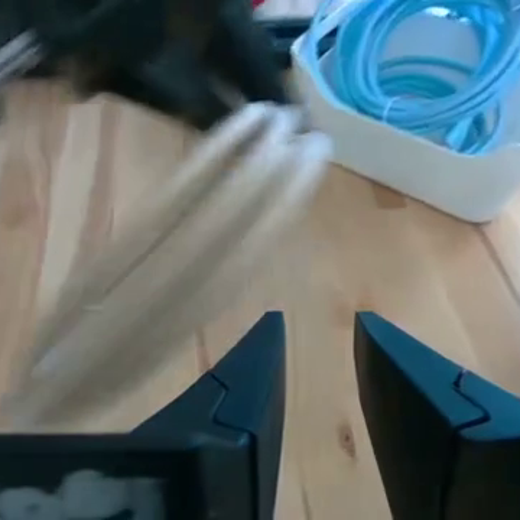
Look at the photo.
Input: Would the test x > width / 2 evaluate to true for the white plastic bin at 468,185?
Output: yes
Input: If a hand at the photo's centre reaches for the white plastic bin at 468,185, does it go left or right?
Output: right
